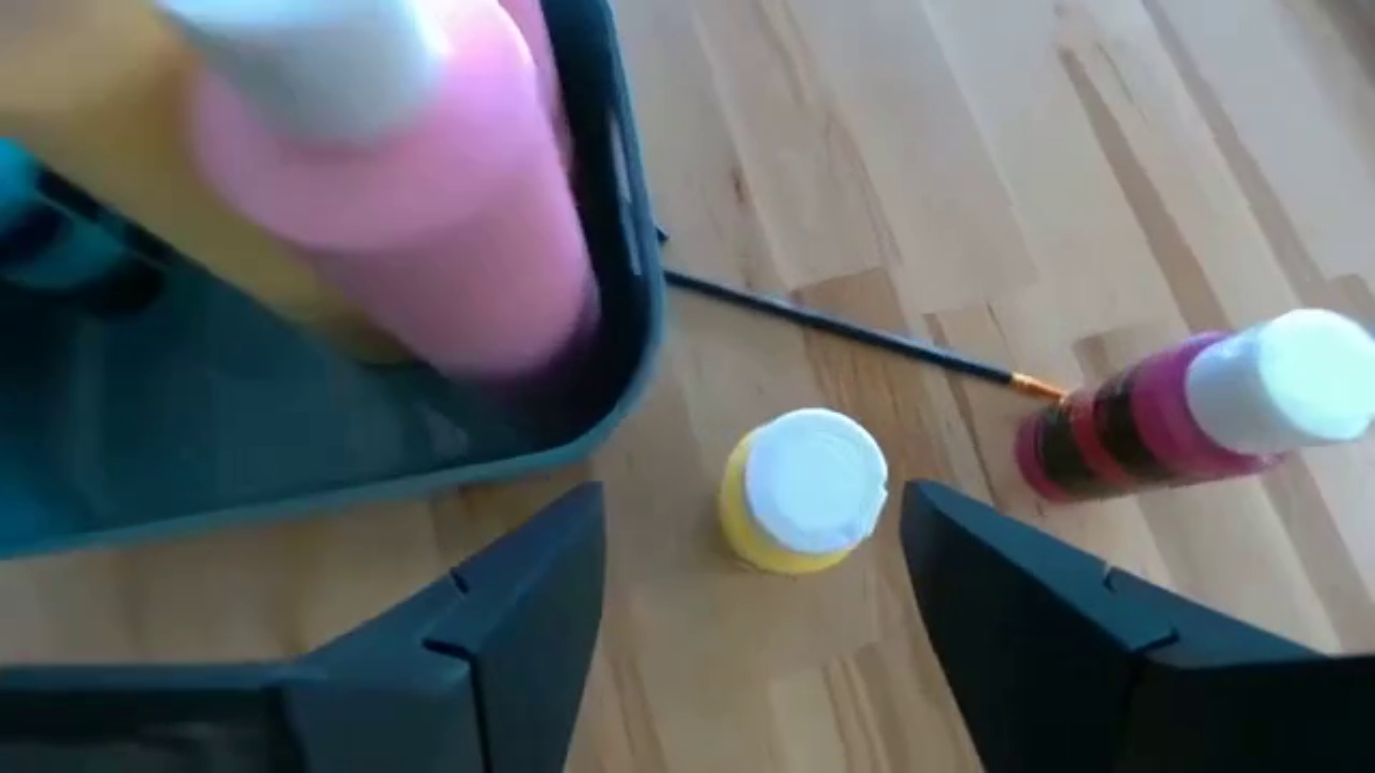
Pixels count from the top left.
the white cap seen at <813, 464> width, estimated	2.5 cm
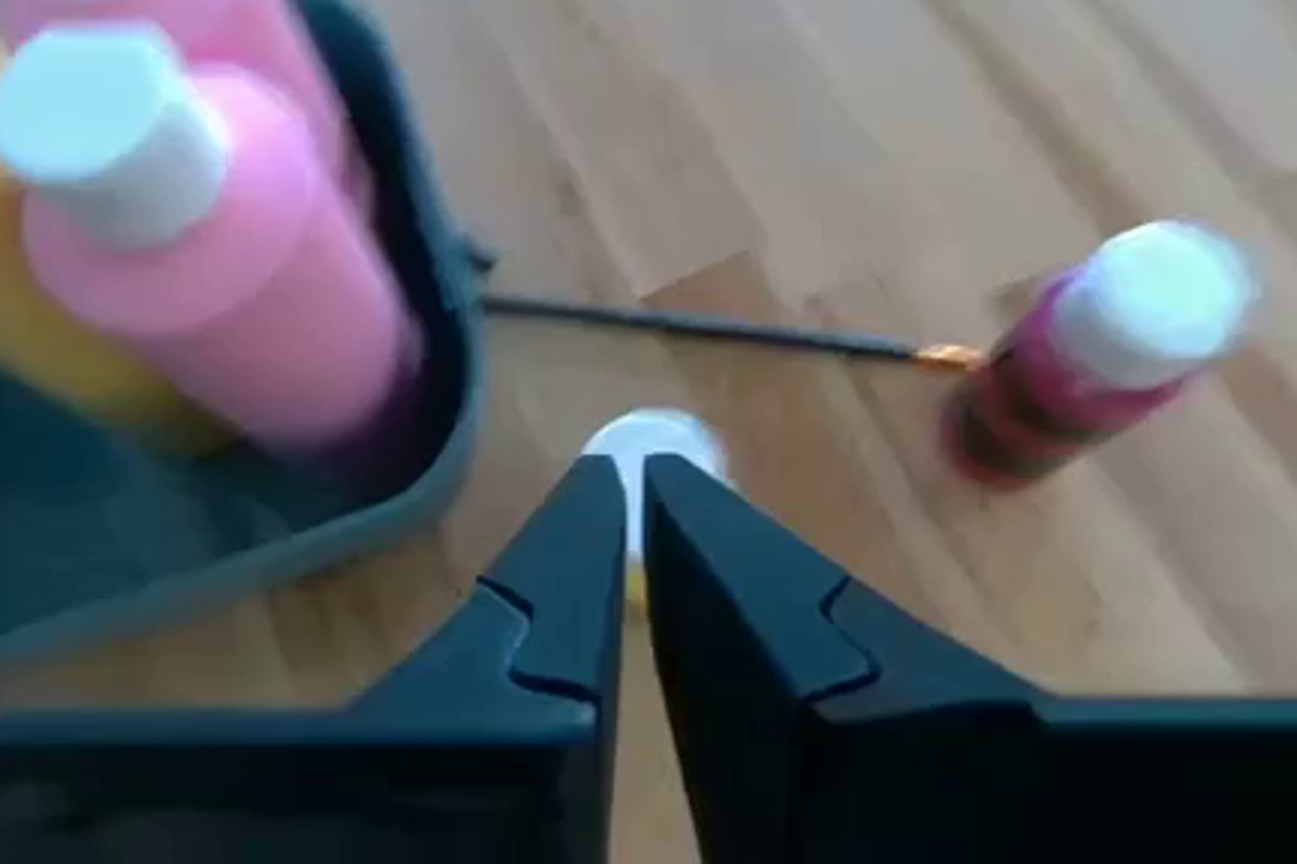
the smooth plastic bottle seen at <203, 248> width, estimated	4.5 cm
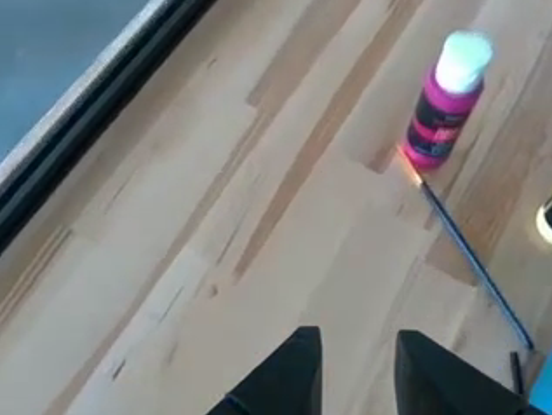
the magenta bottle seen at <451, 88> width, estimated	3.2 cm
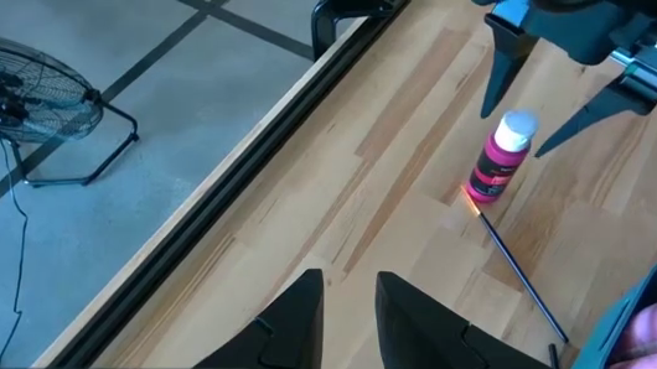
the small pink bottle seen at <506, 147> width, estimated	3.2 cm
